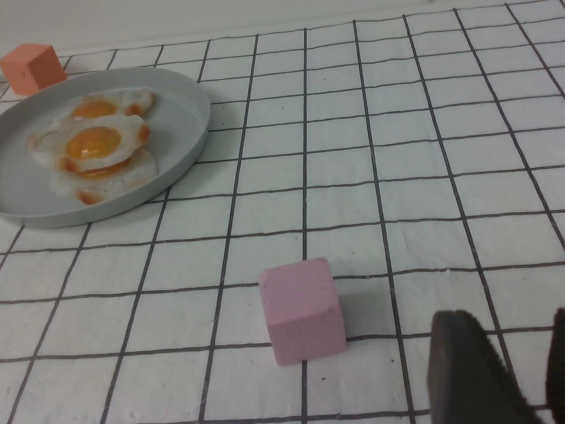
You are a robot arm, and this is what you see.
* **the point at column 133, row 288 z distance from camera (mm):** 309
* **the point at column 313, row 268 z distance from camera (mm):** 250
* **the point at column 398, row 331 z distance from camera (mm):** 261
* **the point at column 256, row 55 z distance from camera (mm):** 498
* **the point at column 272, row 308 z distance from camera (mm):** 239
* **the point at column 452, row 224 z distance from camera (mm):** 308
